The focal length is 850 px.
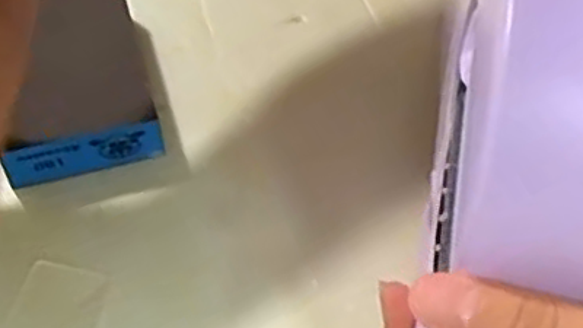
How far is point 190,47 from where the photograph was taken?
16.62 inches

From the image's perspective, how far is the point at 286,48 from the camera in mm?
421

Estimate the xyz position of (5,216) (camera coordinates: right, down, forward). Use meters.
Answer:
(-0.120, 0.022, 0.351)

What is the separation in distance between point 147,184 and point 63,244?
0.150ft

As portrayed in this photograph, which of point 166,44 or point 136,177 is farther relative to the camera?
point 166,44

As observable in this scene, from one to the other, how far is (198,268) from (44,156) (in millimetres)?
84

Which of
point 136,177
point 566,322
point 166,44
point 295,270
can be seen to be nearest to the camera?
point 566,322

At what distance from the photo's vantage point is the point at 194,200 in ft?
1.183

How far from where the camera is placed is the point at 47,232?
0.349 meters

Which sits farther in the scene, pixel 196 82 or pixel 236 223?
pixel 196 82

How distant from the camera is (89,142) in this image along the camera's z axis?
35.8cm

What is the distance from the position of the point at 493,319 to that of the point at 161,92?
0.238m

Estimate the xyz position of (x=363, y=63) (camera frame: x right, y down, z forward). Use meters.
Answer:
(0.034, -0.048, 0.409)

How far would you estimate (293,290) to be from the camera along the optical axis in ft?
1.082

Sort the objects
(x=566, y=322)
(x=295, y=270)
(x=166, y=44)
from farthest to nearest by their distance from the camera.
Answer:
(x=166, y=44)
(x=295, y=270)
(x=566, y=322)

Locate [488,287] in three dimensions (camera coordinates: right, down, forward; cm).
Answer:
(4.8, 3.0, 20.9)

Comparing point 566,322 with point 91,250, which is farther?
point 91,250

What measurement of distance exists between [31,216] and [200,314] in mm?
87

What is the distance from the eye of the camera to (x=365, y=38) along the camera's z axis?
16.53 inches

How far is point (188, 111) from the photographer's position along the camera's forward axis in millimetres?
395

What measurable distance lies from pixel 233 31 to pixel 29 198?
0.446 ft

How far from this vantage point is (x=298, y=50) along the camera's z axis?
0.421 meters

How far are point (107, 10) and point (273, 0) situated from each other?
0.282ft
